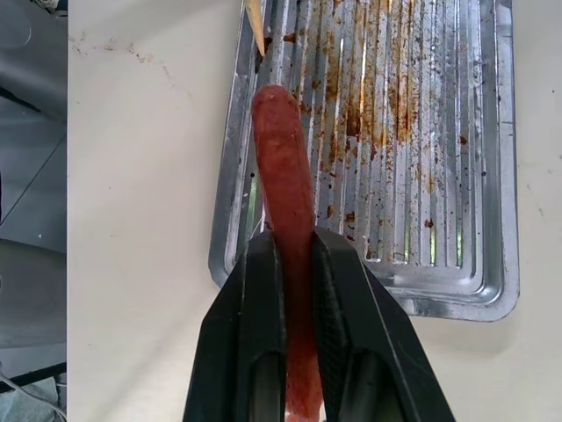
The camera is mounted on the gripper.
Input: Depth estimate for the spot at pixel (498, 150), please. Round it.
Output: Roughly 7 inches.
Input: hey which is further back, the spot at pixel (344, 296) or the sausage near (284, 154)
Output: The sausage near (284, 154).
Input: Taking depth into account, what's the distance between the spot at pixel (498, 150) and the spot at pixel (277, 303)? Round it.
Output: Roughly 7 inches.
Input: Tell me the distance between the spot at pixel (500, 265) and the spot at pixel (295, 399). Round it.
Output: Roughly 5 inches.
Input: Let me know the depth of the spot at pixel (500, 265). Round it.
Output: Roughly 6 inches.
Input: Does the spot at pixel (462, 231) appear closer to the camera than the spot at pixel (295, 399) in this picture? True or false?
Output: False.
Input: Find the depth of the spot at pixel (176, 33). Round it.
Output: Roughly 7 inches.
